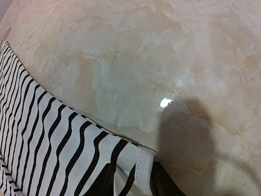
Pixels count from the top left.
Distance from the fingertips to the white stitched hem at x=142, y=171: 0.8 cm.
